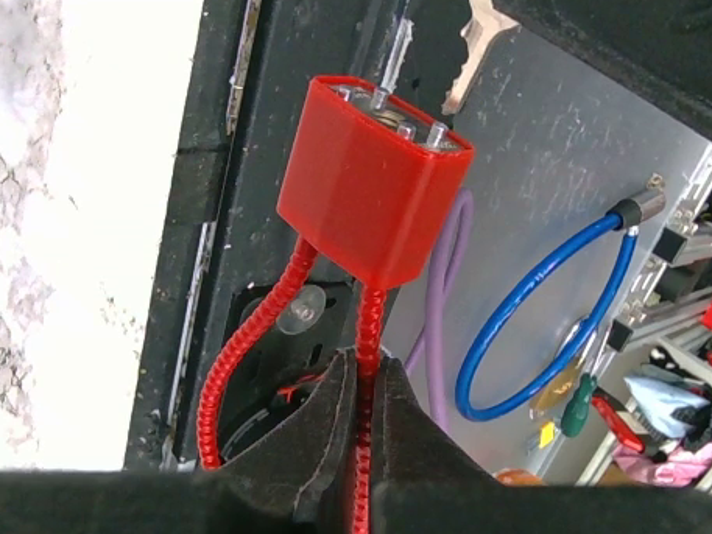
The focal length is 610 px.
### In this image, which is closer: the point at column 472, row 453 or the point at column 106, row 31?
point at column 106, row 31

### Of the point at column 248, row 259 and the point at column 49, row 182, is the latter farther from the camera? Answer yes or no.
No

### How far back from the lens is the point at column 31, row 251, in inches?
8.7

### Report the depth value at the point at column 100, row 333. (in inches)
10.1

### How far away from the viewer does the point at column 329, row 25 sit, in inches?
9.8

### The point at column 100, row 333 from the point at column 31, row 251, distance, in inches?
1.9

